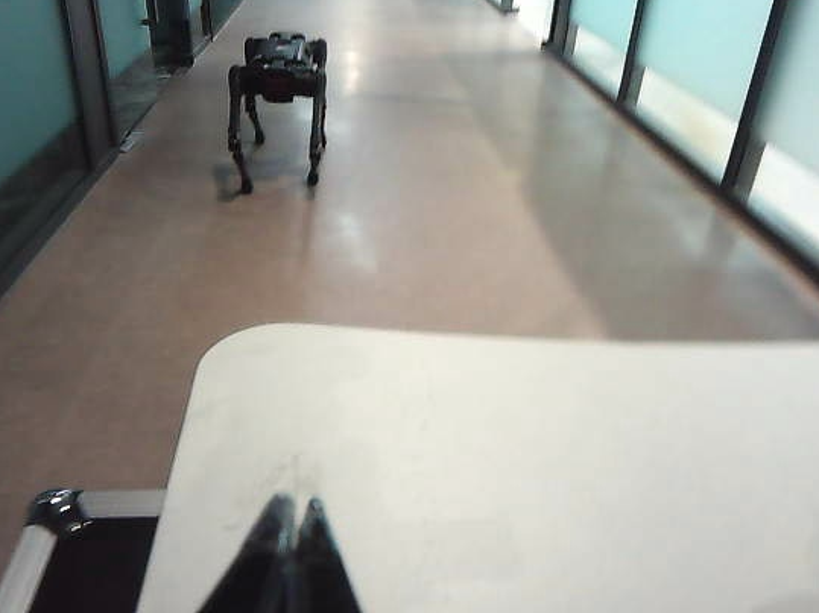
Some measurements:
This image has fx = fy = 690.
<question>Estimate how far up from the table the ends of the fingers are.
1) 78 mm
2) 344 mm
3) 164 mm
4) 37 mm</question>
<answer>3</answer>
